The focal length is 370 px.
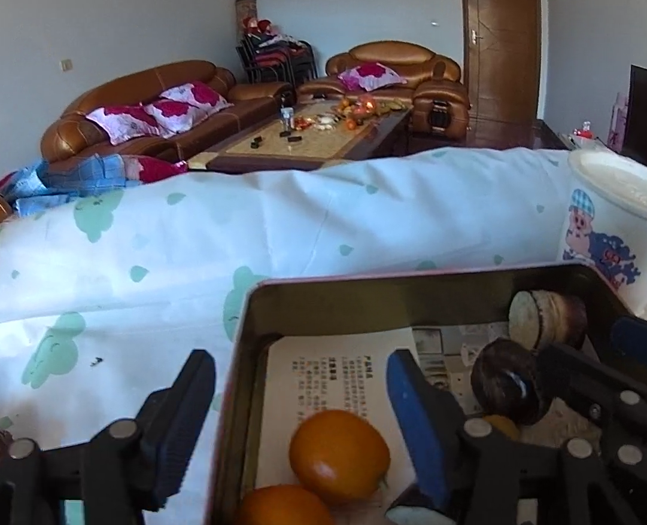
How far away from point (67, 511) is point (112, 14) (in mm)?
3357

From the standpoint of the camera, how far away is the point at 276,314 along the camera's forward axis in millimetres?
191

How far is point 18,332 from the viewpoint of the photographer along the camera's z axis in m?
0.202

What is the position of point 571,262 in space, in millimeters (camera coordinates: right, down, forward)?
(145, 0, 178)

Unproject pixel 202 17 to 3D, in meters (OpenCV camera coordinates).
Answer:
(-1.236, -2.609, 3.080)

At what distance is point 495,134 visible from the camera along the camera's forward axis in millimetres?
3292

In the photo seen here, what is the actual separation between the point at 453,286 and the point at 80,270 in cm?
24.7

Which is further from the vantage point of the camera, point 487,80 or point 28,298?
point 487,80

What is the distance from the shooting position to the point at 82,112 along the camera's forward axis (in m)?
1.957

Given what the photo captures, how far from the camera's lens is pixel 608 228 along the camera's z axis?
0.513ft

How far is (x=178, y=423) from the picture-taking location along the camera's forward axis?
0.251 feet

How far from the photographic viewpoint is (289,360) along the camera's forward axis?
19.1cm

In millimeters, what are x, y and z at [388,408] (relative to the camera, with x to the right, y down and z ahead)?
(32, 70, 166)

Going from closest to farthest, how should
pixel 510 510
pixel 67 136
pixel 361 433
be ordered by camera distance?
pixel 510 510, pixel 361 433, pixel 67 136

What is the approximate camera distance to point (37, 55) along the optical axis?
1.644 meters

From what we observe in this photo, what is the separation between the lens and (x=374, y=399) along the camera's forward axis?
171 millimetres

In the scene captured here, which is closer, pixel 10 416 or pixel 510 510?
pixel 510 510

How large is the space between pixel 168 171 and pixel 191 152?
2.627ft

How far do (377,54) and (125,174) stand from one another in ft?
9.687

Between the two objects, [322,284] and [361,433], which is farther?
[322,284]

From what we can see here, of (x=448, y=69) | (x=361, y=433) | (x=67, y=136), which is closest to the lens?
(x=361, y=433)

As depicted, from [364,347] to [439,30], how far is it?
4166 mm

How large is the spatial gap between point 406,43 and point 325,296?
385.0cm
